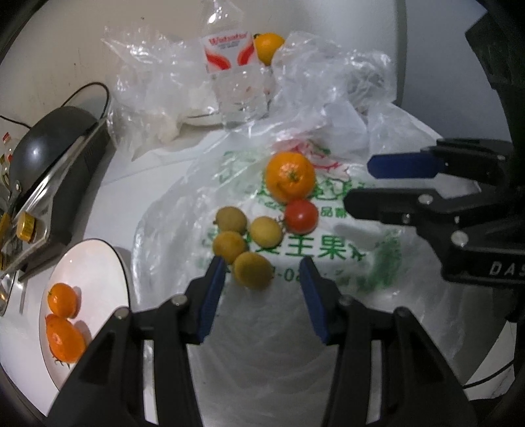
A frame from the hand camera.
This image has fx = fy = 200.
Q: Planning a pinch grasp on the red tomato @ x=301, y=214: how wide is it (inches)? Just the number.
A: 1.1
Q: How far away from the viewer does the red tomato @ x=301, y=214 sit (inches)? Just the number.
A: 5.9
Q: How far do you reckon the white plate @ x=98, y=262 is from the red tomato @ x=301, y=214 (inches)? Just the number.
A: 7.9
